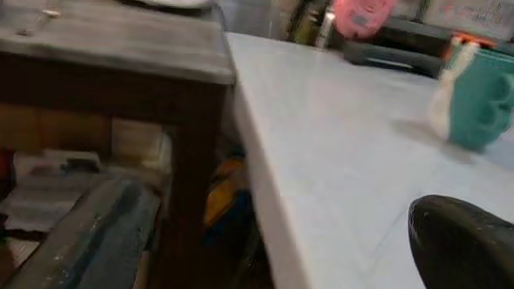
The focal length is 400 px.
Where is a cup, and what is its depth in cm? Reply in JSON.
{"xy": [486, 95], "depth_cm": 38.0}
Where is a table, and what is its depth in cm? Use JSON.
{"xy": [349, 171], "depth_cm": 32.5}
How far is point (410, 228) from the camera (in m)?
0.104
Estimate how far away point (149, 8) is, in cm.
83.6
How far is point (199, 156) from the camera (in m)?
0.597
